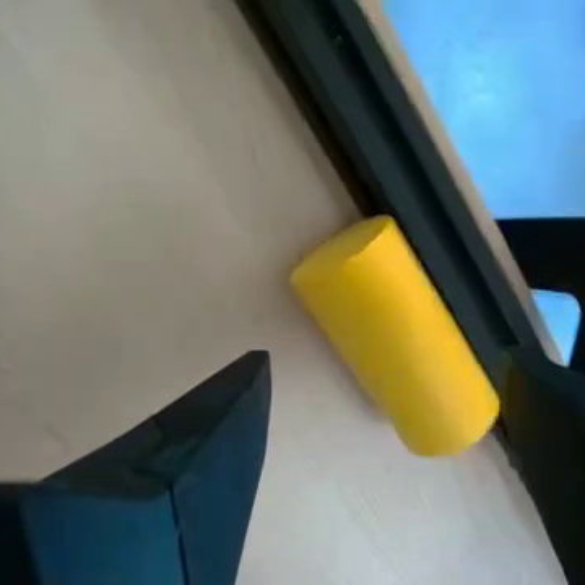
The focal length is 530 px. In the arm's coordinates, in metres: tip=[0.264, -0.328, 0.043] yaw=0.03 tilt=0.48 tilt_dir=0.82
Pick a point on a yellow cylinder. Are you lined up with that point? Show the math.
Yellow cylinder: pixel (368, 293)
Spot straight below the gripper: (305, 348)
Offset right in the image ≈ 0.009 m
Offset up in the image ≈ 0.017 m
Image right, in the arm's axes = (cos(yaw), sin(yaw)) = (cos(0.03), sin(0.03)) = (1.000, 0.030)
Image up, in the arm's axes = (-sin(yaw), cos(yaw)) = (-0.030, 1.000)
Move = offset right × image right + offset up × image up = 0.009 × (1.000, 0.030) + 0.017 × (-0.030, 1.000) = (0.008, 0.017) m
Target = tip + move = (0.264, -0.328) + (0.008, 0.017) = (0.272, -0.311) m
Length of the move = √(0.008² + 0.017²) = 0.019 m
Lined up (within 0.02 m)? 0.019 < 0.02, so yes
